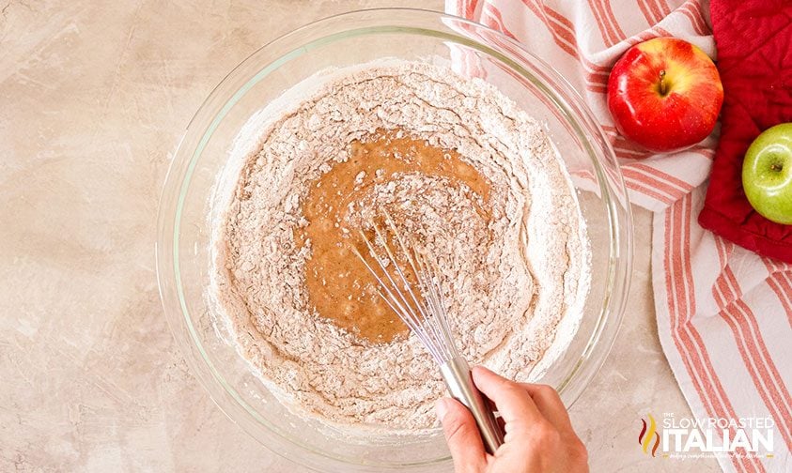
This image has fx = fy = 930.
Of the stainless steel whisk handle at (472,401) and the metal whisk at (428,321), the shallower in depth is the stainless steel whisk handle.
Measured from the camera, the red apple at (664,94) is 67 centimeters away.
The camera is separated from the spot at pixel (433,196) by 67 centimeters.
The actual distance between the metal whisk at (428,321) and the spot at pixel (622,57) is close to 24 centimeters.
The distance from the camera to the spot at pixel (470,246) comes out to 67 centimeters.
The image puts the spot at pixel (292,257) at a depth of 67 centimeters.
